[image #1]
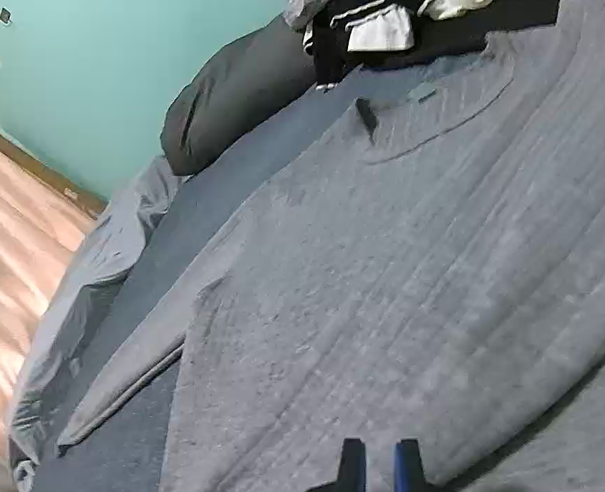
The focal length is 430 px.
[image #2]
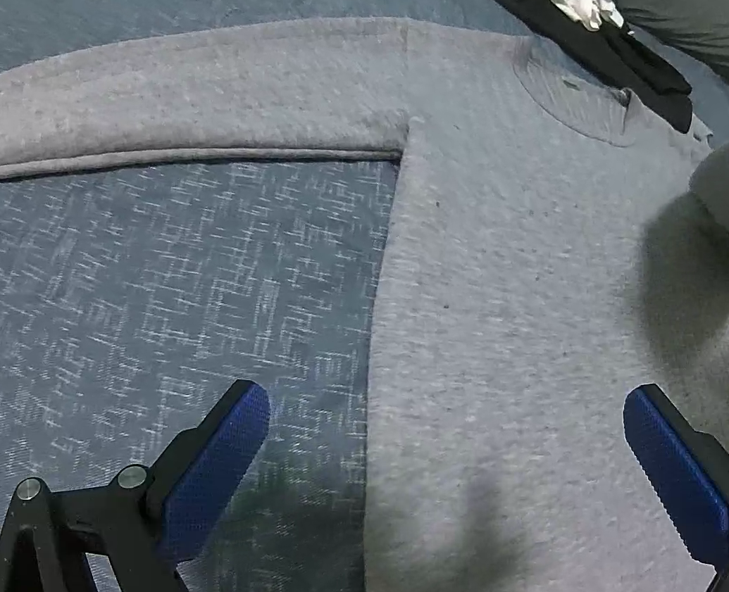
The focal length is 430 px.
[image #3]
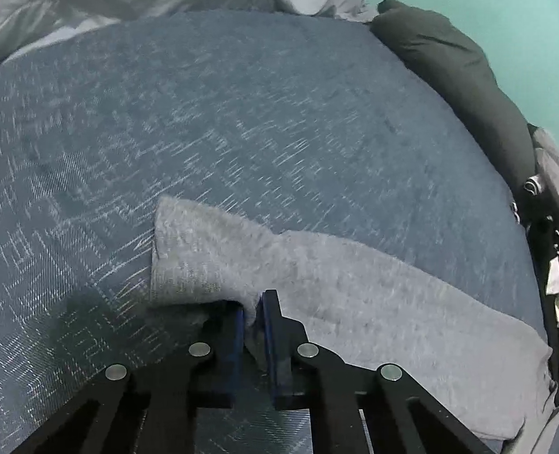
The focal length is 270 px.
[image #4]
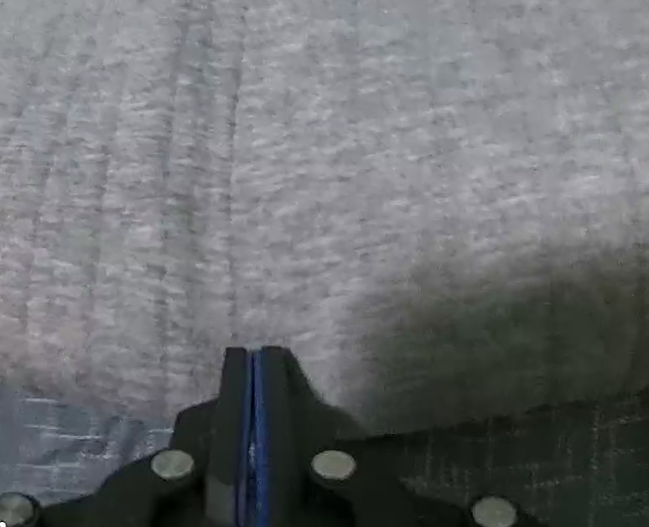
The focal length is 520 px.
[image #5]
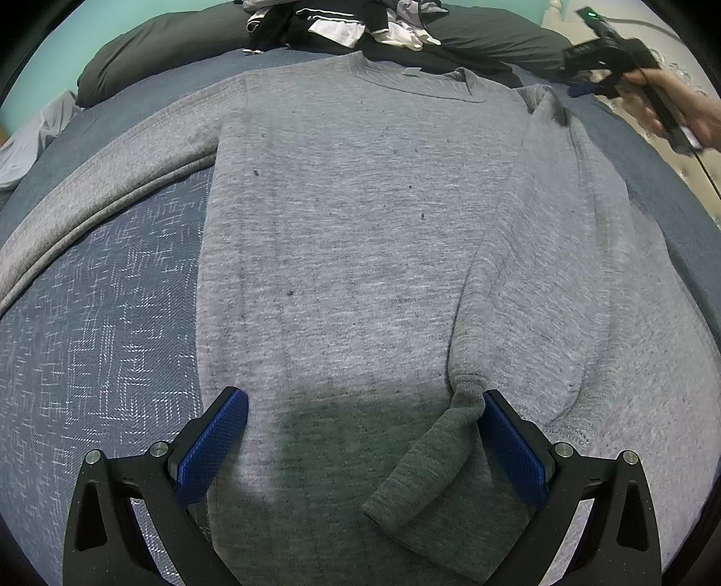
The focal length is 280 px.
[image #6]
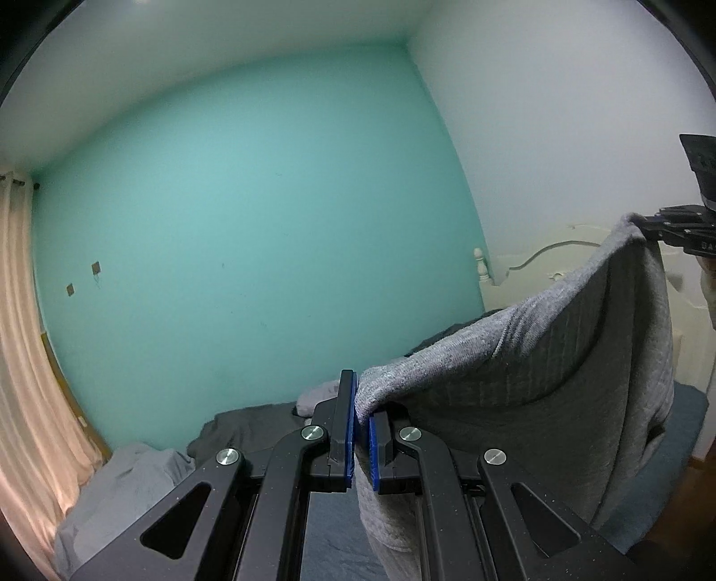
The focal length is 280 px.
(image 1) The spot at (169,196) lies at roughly 137.2 centimeters from the camera.
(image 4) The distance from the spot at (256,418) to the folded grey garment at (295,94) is 7.4 centimeters.
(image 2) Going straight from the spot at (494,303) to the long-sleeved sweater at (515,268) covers 3.8 centimeters.
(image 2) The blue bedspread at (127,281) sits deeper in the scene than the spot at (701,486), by 17.6 centimeters.
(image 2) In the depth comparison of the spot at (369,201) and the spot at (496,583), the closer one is the spot at (496,583).
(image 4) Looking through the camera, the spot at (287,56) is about 12.4 centimeters away.
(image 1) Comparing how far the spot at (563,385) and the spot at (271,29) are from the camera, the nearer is the spot at (563,385).
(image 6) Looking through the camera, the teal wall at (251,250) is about 126.4 centimeters away.
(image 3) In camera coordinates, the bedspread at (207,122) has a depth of 21.4 centimeters.
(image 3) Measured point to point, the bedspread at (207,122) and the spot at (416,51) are 75.6 centimeters apart.
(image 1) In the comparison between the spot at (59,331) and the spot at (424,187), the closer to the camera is the spot at (424,187).
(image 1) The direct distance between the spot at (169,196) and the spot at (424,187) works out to 121.3 centimeters.
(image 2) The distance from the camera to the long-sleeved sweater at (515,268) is 30.7 centimeters.
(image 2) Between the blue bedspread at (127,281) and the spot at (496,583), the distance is 27.1 centimeters.
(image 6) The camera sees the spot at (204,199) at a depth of 116.6 centimeters.
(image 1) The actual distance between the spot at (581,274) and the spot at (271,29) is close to 102.5 centimeters.
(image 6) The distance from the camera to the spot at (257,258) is 127.7 centimeters.
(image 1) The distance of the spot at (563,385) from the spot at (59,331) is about 114.3 centimeters.
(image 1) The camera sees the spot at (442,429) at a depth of 14.7 centimeters.
